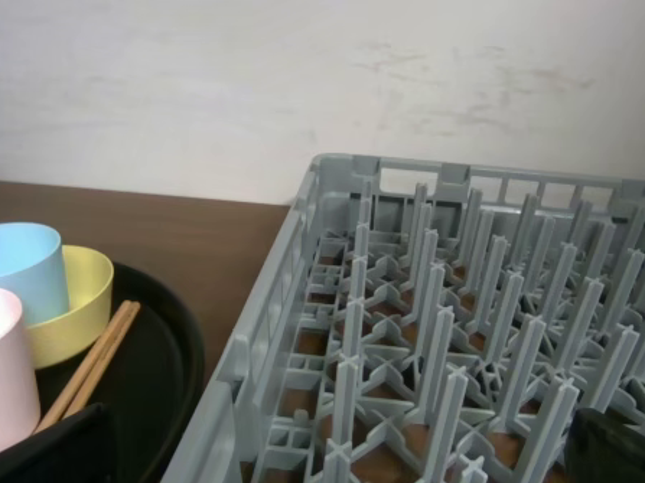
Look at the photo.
Estimate how much forward motion is left before the fingertips come level with the black tray located at 150,384. Answer in cm.
19.2
sideways offset the black tray located at 150,384 vs gripper
Answer in cm.
left 13.7
